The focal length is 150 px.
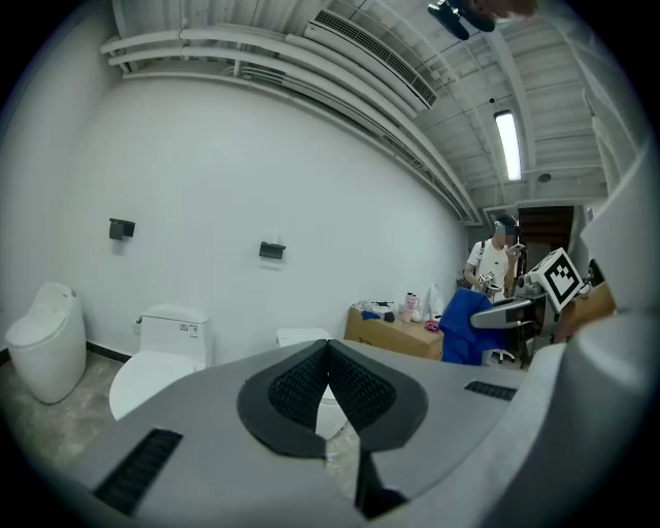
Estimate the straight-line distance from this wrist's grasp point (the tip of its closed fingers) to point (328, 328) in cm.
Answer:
139.0

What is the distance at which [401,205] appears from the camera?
178.7cm

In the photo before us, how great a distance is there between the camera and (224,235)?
3.100 ft

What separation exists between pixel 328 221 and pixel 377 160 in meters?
1.063

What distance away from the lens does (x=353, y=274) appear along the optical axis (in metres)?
1.478

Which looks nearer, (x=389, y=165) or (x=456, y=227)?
(x=389, y=165)

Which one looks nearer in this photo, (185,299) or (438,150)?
(185,299)

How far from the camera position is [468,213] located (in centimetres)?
249.7

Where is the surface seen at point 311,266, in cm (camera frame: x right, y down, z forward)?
(-13.4, 0.7, 127.2)

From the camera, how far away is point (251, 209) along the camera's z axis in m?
1.016

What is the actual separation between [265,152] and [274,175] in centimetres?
22.0

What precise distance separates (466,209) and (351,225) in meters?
2.825

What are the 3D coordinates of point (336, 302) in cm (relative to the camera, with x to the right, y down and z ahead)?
(7.9, 34.3, 141.4)

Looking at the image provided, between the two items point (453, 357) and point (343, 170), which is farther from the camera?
point (343, 170)

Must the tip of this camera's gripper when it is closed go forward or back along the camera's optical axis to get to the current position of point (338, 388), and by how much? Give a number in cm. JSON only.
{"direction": "back", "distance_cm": 2.2}

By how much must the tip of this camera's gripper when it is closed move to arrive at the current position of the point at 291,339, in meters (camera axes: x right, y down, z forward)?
(-0.258, 0.450, 0.873)

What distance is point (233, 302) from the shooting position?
1.003 metres

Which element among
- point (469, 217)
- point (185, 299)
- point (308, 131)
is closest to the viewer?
point (185, 299)

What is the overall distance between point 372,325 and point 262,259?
3.314ft

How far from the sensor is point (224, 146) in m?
0.860

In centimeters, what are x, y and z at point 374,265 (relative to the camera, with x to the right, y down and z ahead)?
(49.4, -0.1, 160.5)

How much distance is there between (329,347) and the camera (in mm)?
100

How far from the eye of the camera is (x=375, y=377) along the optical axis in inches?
2.49

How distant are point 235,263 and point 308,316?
0.720m

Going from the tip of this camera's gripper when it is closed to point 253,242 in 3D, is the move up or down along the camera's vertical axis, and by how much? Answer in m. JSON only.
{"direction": "up", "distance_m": 0.217}

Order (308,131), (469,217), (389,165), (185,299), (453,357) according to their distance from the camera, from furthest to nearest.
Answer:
(469,217), (389,165), (308,131), (185,299), (453,357)

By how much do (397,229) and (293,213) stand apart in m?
1.252
